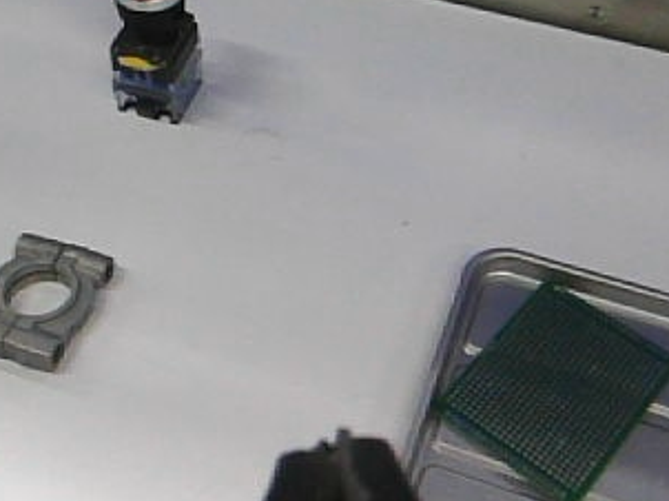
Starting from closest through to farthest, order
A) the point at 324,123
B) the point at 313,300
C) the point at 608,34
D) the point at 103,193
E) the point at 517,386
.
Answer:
the point at 517,386 < the point at 313,300 < the point at 103,193 < the point at 324,123 < the point at 608,34

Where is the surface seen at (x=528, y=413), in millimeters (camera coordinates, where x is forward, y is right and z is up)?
(381, 68, -57)

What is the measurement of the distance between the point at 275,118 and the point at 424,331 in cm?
12.6

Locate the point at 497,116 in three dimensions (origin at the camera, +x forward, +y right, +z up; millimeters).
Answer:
(478, 72, 59)

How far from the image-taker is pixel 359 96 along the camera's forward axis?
48.4 cm

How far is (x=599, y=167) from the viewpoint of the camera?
46.1cm

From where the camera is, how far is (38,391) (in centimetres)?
38.5

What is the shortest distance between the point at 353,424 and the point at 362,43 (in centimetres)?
20.2

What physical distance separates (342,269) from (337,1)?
0.535 ft

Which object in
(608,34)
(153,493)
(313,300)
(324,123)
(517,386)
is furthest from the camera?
(608,34)

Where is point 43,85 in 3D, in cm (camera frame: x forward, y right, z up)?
(48.2, -13.0, 7.3)

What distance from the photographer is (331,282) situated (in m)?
0.42

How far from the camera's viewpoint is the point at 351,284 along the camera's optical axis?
41.9cm

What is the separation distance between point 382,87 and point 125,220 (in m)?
0.13

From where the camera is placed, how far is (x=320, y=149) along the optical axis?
46.3 cm

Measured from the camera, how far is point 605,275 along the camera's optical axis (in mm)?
412

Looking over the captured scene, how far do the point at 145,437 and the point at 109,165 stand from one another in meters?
0.13

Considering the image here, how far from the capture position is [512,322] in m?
0.41

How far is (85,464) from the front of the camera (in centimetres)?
36.8

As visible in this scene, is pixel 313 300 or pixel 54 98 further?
pixel 54 98

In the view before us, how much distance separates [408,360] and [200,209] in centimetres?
10.8

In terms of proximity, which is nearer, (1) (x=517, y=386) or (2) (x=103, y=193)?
(1) (x=517, y=386)

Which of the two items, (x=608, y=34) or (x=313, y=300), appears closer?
(x=313, y=300)
